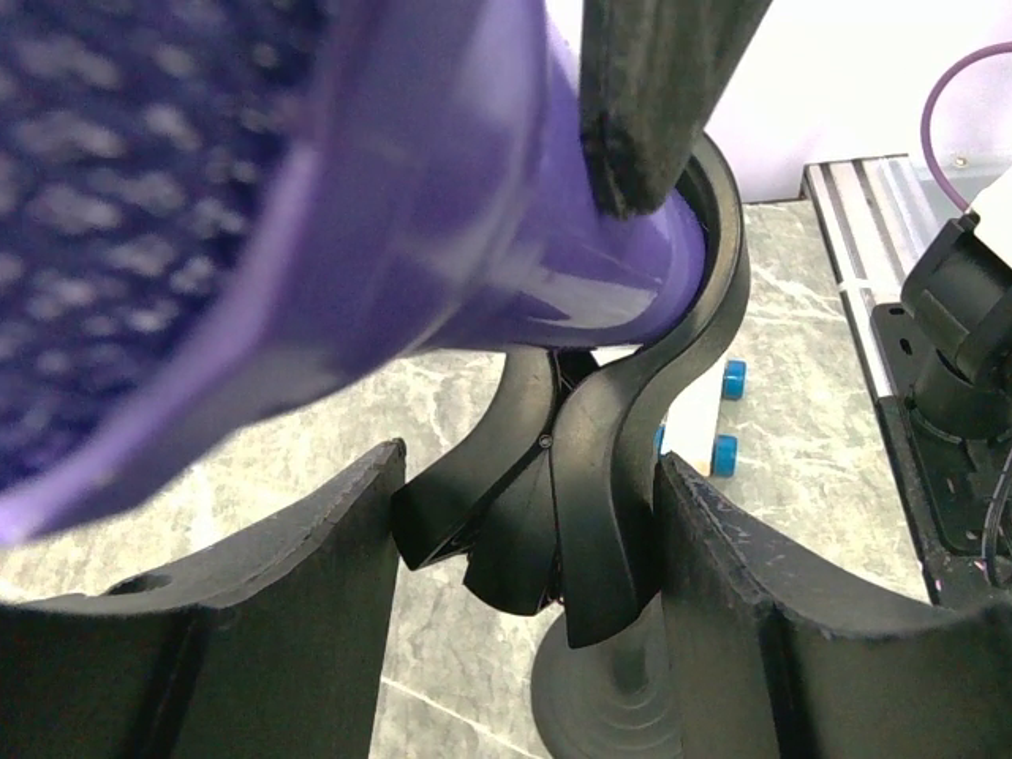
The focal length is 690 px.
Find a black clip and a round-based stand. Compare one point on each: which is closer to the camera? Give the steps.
Black clip: pixel (533, 498), depth ~ 13.3 cm
Round-based stand: pixel (604, 694), depth ~ 37.5 cm
Depths: 13.3 < 37.5
Closer to the camera: black clip
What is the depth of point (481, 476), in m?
0.134
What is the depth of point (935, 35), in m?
0.546
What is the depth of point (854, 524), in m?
0.423
